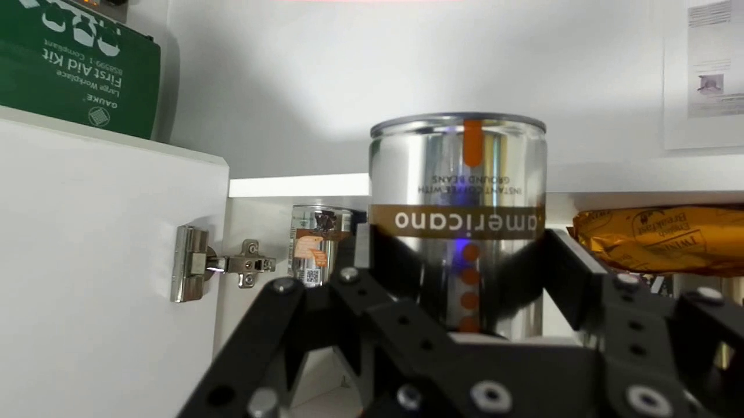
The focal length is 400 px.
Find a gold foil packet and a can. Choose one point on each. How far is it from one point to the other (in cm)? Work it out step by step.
Gold foil packet: at (683, 238), depth ≈ 25.0 cm
Can: at (458, 163), depth ≈ 14.0 cm
Difference across the image ≈ 17.0 cm
Depth difference = 25.0 - 14.0 = 11.0 cm
Straight-line distance = sqrt(difference across the image^2 + depth difference^2) = sqrt(17.0^2 + 11.0^2) = 20.2 cm
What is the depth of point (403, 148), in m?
0.149
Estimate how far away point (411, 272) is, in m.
0.146
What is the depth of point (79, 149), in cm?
29.5
